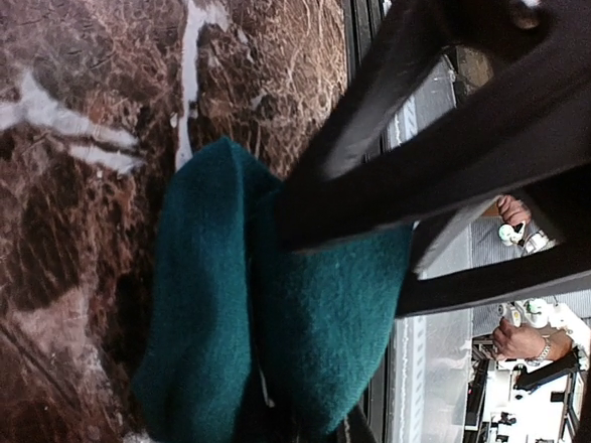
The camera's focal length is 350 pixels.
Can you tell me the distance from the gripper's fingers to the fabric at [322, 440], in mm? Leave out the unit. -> 21
